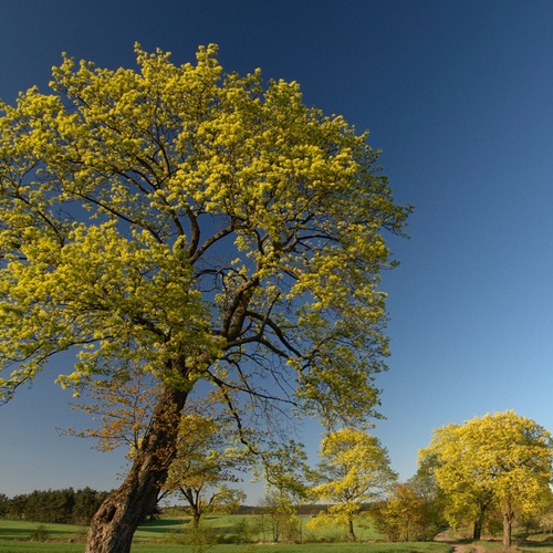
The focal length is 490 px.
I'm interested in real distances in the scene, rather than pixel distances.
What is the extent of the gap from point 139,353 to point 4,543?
37565mm

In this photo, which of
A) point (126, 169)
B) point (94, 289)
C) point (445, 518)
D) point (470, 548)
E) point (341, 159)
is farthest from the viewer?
point (445, 518)

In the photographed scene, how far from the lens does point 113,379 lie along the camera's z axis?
539 inches

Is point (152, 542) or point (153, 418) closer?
point (153, 418)

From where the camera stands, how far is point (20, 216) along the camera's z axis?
15.0m

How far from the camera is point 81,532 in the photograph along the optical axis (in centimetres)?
6102

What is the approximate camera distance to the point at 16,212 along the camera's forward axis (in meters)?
15.1

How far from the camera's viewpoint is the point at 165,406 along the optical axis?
15.9 meters

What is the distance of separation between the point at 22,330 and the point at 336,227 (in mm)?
9571

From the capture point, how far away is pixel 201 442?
1700 centimetres

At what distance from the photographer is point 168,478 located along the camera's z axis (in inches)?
679

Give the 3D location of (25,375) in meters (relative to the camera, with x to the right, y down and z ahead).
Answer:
(-6.52, 2.63, 12.86)

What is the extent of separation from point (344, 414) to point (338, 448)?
34195 millimetres

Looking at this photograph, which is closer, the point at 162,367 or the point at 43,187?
the point at 162,367

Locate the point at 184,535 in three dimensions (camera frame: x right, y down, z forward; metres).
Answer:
(-3.45, 9.71, 17.43)

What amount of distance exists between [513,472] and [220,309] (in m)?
37.7

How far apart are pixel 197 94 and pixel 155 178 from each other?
3.09 metres

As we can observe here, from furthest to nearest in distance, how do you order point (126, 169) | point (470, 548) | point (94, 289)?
point (470, 548)
point (126, 169)
point (94, 289)

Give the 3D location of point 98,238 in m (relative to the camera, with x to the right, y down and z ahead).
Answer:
(-4.28, -0.86, 12.26)

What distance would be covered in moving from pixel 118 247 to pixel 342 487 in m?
44.2

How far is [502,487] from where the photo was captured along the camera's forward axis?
4137 cm

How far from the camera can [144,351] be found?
469 inches

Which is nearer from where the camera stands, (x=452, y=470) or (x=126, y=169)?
(x=126, y=169)
